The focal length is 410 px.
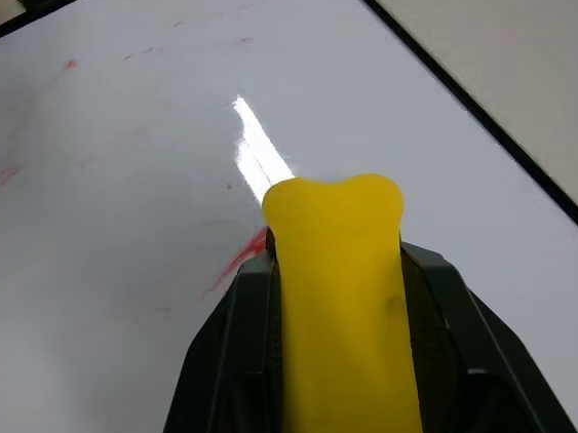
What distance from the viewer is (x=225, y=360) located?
6.2 centimetres

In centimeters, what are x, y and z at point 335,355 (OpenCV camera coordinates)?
(0.9, 2.7, 7.7)

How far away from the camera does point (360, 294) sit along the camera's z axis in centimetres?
8.4

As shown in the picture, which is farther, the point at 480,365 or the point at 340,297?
the point at 340,297

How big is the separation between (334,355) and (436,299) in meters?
0.023

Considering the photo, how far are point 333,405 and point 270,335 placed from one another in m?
0.020

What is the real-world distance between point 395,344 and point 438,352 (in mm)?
15

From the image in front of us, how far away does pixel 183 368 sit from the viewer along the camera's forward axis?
64 mm

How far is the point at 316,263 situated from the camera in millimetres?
89

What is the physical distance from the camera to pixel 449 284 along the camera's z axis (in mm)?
73

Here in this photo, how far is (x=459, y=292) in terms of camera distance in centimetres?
7.1

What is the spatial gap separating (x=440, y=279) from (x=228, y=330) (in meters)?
0.040

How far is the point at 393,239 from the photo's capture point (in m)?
0.093

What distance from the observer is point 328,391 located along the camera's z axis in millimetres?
74

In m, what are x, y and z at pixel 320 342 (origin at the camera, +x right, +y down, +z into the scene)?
(0.006, 0.025, 0.079)

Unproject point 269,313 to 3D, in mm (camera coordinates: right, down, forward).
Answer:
(-3, 17, 71)

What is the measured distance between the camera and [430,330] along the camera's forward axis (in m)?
0.069

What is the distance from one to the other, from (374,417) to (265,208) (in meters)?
0.051

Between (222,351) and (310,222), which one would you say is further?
(310,222)

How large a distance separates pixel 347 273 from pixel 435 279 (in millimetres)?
19

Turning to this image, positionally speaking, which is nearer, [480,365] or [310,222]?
[480,365]
